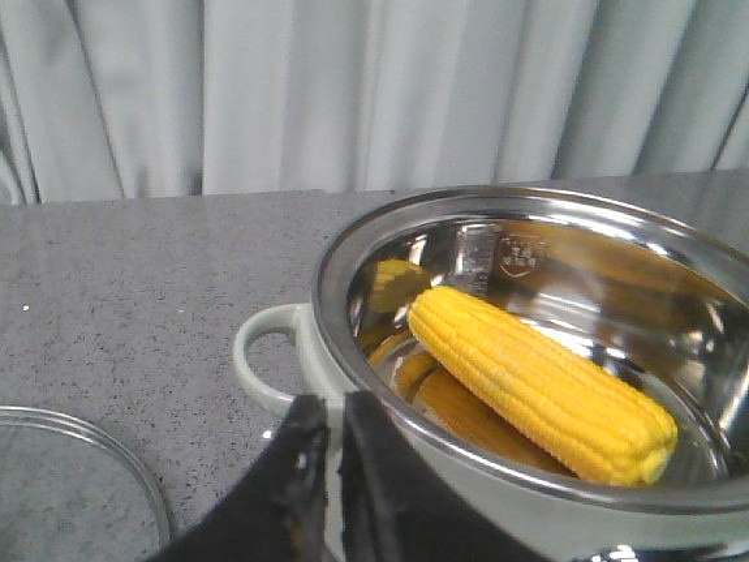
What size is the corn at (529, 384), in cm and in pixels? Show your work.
Actual size ≈ 15.5 cm
Endpoints: (410, 310), (663, 468)
Size in pixels = √((663 - 410)² + (468 - 310)²) = 298 px
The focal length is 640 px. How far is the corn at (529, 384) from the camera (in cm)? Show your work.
Distance = focal length · actual size / size in pixels = 640 · 15.5 / 298 = 33.3 cm
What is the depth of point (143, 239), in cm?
59.1
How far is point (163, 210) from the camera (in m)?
0.637
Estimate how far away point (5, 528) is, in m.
0.341
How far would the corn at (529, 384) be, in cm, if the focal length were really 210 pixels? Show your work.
Distance = focal length · actual size / size in pixels = 210 · 15.5 / 298 = 10.9 cm
